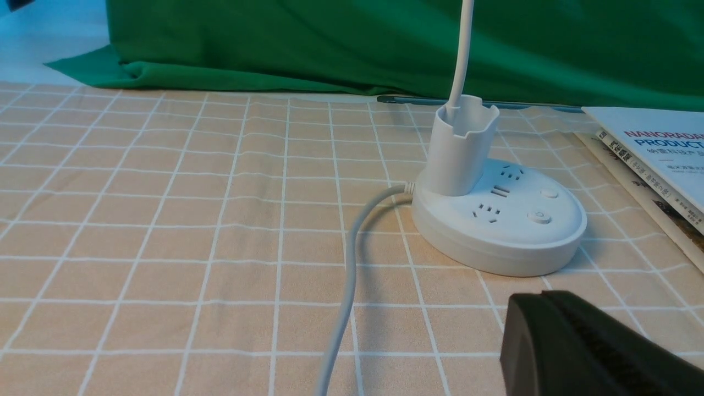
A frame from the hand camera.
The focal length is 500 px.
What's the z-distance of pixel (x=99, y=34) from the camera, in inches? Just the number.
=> 29.3
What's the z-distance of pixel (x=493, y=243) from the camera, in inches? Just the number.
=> 13.7
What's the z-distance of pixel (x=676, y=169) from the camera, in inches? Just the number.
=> 17.7
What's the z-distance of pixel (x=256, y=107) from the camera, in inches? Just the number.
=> 22.6
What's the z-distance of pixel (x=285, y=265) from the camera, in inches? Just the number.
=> 13.9
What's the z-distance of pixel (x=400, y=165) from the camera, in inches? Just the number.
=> 19.2
